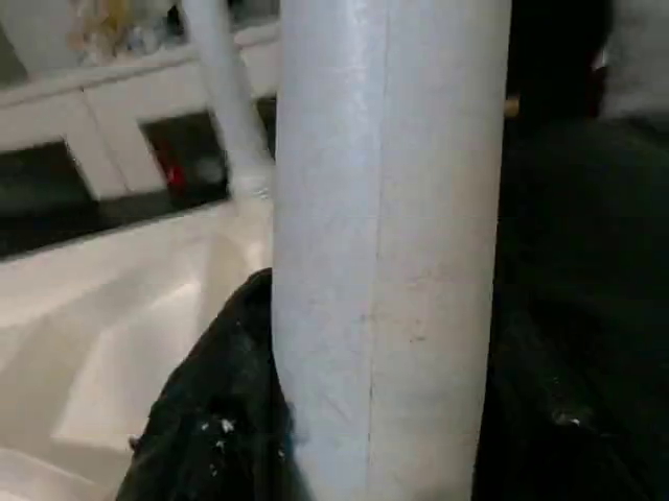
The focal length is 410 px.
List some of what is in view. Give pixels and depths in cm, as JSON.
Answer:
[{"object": "tube", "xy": [388, 209], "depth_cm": 6.6}]

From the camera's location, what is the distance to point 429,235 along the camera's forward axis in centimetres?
6.7

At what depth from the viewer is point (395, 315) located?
0.218 ft

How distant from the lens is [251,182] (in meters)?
0.48

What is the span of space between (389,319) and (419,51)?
4.4 centimetres

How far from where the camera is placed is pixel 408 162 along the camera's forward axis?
67 millimetres

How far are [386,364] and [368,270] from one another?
0.051 ft

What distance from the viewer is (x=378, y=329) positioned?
6.7 cm

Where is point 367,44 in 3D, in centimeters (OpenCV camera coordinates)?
(0.6, -3.4, 6.8)

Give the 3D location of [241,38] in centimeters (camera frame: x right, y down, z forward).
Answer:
(-13.5, -32.4, 63.5)

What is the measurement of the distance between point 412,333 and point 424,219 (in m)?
0.02

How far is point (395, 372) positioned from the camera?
67 mm

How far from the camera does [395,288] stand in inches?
2.61

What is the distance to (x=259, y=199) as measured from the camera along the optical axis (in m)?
0.48
